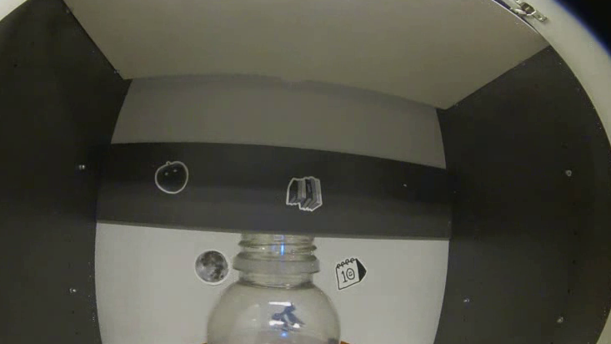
Question: What's the length of the vector from point (449, 209) to point (232, 328)?
a: 7 inches
b: 14 inches
Answer: b

Question: For point (359, 306) and point (447, 197), which is farther from the camera?
a: point (447, 197)
b: point (359, 306)
Answer: a

Question: Given point (301, 252) and point (166, 107), return the one closer to the camera.
a: point (166, 107)
b: point (301, 252)
Answer: b

Question: Tell me the distance from the viewpoint to point (449, 209).
a: 41 inches
b: 14 inches
c: 8 inches
d: 24 inches
Answer: b

Question: Which of point (232, 328) and point (485, 149) is the camera farther from?
a: point (485, 149)
b: point (232, 328)
Answer: a

